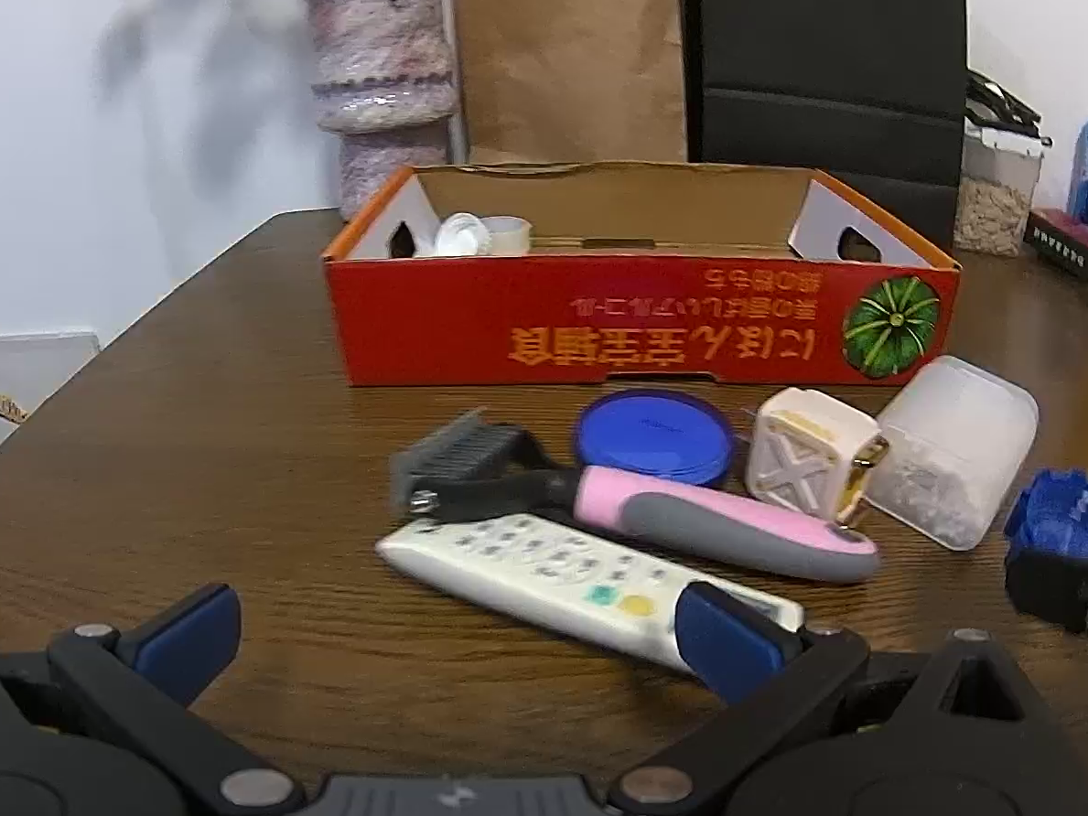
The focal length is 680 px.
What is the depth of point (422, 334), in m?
0.332
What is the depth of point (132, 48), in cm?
65.1
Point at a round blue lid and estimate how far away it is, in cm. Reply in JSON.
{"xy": [648, 431], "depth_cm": 27.7}
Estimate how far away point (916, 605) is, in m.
0.196
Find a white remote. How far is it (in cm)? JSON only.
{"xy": [587, 587], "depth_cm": 19.6}
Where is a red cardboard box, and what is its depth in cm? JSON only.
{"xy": [725, 273], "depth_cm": 29.5}
